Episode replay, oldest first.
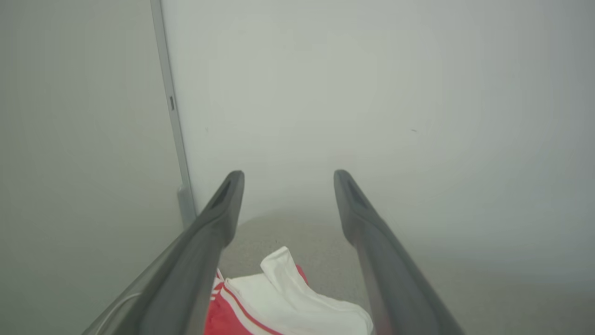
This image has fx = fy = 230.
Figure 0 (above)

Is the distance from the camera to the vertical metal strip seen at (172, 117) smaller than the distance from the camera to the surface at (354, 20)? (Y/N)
N.
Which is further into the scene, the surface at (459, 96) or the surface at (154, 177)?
The surface at (154, 177).
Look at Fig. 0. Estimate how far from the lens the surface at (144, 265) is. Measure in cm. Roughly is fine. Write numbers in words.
Sixty-two centimetres.
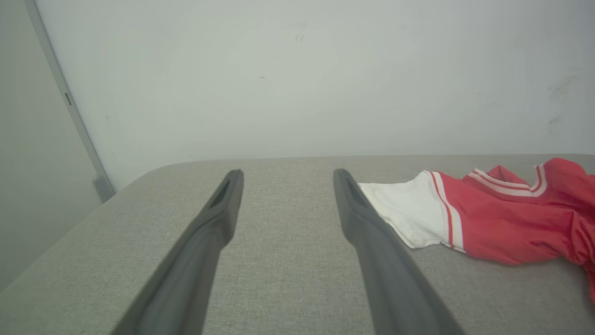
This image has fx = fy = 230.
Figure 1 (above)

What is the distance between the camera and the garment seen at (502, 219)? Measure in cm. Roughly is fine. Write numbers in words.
Twenty-six centimetres.
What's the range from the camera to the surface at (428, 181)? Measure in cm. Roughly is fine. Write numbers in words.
Thirty-four centimetres.
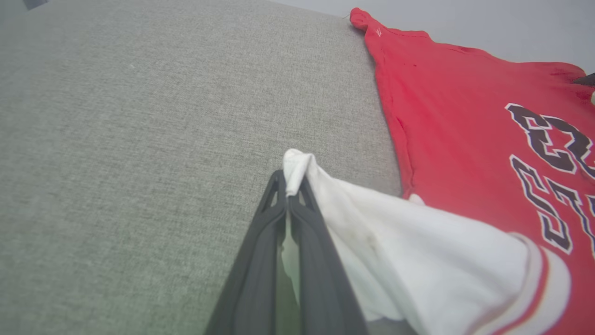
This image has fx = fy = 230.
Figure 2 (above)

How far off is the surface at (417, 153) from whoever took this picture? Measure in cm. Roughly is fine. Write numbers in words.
Sixteen centimetres.
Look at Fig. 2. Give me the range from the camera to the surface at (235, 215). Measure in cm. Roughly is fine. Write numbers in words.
Twelve centimetres.
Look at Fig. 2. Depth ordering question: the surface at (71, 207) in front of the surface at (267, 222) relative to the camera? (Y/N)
N.
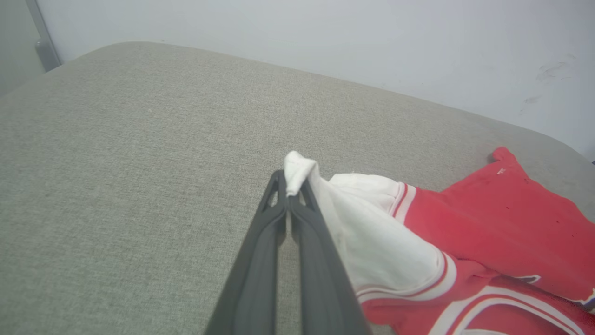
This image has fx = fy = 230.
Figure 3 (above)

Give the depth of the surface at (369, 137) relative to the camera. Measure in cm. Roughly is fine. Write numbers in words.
Thirty-one centimetres.
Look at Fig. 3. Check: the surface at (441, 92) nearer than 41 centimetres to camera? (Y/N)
N.
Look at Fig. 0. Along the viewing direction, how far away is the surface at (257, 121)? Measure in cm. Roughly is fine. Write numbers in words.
Sixty-two centimetres.
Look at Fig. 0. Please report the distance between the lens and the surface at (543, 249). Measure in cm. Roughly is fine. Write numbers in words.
Forty-five centimetres.
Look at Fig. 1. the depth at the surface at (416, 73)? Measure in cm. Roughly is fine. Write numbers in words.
Sixty-one centimetres.
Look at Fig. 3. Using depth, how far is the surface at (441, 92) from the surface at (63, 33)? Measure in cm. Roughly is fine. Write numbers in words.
One hundred fourteen centimetres.
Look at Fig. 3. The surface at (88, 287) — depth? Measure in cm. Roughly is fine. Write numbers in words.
Fourteen centimetres.
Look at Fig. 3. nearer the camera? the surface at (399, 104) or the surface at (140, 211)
The surface at (140, 211).
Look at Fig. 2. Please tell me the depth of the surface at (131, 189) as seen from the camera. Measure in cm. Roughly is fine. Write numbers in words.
Twelve centimetres.
